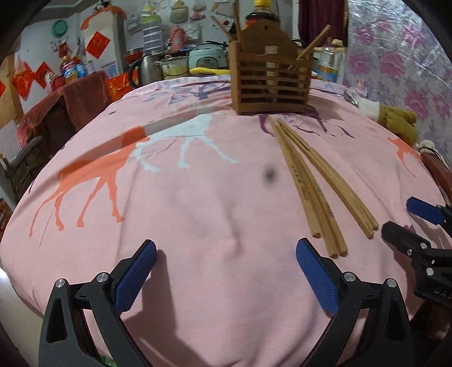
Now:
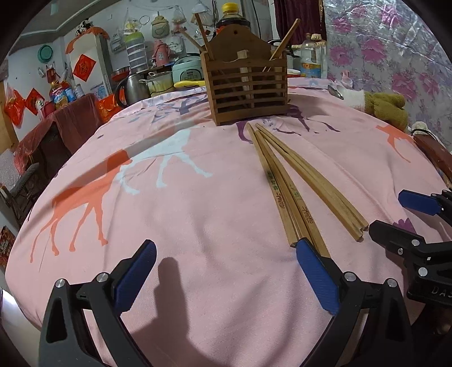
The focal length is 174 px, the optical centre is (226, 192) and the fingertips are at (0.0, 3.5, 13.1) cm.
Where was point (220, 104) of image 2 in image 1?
[244, 94]
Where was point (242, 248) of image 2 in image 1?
[271, 235]
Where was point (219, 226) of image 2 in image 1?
[247, 212]
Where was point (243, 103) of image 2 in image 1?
[265, 97]
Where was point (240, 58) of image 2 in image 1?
[270, 53]
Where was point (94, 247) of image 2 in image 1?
[107, 223]
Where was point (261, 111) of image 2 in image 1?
[282, 107]
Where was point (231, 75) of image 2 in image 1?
[258, 68]
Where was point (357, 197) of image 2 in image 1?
[370, 200]
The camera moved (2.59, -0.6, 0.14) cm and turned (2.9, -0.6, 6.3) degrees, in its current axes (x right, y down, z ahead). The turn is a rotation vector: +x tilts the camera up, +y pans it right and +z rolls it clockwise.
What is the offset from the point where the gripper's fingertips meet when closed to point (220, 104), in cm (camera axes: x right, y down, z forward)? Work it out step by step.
In image 1: (244, 94)
Lens distortion: too large to triangulate
Depth: about 26.4 cm
Right of the camera: about -1.0 cm
Down from the camera: about -14.7 cm
From the fingertips = (right, down, depth) - fingertips = (-1.0, -14.7, 26.4) - (0.0, 3.5, 13.1) = (-1.0, -18.2, 13.3) cm
Between the fingers? no
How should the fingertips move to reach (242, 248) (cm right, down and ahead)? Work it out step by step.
In image 1: (271, 235)
Lens distortion: small
Corrected for the turn = (271, 235) rotated by (-2.9, 0.6, -6.3) degrees = (279, 239)
Disparity in x = 279 - 242 = 37 px
Pixels from centre = 279 - 226 = 53 px
Depth = (focal length * move right - pixels from centre * move ahead) / disparity = (174 * 2.59 - 53 * 0.14) / 37 = (450.66 - 7.42) / 37 = 443.24 / 37 = 12.0 cm
Right of the camera = (x - centre x) * depth / focal length = (242 - 226) * 12.0 / 174 = 1.1 cm
Down from the camera = (y - centre y) * depth / focal length = (248 - 192) * 12.0 / 174 = 3.9 cm
From the fingertips = (right, down, depth) - fingertips = (1.1, 3.9, 12.0) - (0.0, 3.5, 13.1) = (1.1, 0.4, -1.1) cm
Between the fingers? yes
